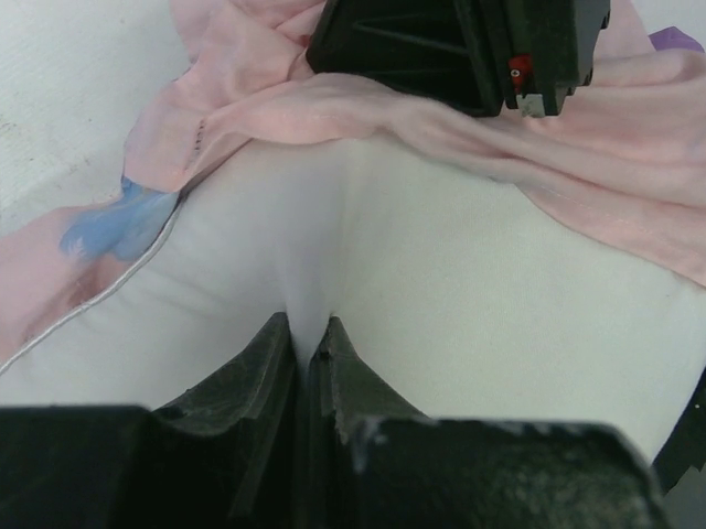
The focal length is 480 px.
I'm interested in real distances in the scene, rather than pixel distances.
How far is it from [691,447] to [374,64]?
491 mm

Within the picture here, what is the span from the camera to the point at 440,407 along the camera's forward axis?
183mm

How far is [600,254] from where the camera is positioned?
0.672ft

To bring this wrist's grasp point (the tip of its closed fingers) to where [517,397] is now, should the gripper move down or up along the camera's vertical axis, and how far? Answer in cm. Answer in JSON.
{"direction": "down", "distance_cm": 3.4}

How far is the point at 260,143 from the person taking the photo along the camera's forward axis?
17.3 cm

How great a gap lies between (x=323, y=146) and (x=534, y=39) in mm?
76

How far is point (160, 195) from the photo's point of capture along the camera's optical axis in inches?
7.07

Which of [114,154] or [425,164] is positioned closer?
[425,164]

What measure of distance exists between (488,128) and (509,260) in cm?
5.1

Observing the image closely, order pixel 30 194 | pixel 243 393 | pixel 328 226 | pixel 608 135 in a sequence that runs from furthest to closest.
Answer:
pixel 30 194, pixel 608 135, pixel 328 226, pixel 243 393

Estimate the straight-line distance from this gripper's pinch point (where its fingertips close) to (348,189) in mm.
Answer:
52

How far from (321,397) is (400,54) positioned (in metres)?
0.125

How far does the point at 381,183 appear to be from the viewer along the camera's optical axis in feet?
0.571

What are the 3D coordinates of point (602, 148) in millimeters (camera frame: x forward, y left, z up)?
(197, -100, 47)

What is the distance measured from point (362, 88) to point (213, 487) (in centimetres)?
15.0

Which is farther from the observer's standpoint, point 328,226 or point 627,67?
point 627,67

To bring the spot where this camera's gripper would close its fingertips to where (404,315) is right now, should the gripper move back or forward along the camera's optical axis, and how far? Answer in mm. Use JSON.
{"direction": "forward", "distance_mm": 30}

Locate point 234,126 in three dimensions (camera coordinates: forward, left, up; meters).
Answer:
(0.167, 0.042, 0.049)

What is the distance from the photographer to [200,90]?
6.97 inches

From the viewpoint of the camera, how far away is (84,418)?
0.108 ft

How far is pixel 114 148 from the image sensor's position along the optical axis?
311 millimetres

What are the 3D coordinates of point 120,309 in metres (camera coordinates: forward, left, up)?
(0.177, 0.089, -0.017)

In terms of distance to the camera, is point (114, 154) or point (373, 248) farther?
point (114, 154)

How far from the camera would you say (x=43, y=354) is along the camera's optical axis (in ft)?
0.584

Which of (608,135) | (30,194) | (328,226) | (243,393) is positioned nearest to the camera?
(243,393)

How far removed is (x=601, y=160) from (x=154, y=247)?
17.8cm

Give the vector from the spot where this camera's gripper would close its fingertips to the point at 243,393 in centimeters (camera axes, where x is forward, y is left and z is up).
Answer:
(-6.6, 0.5, -0.4)
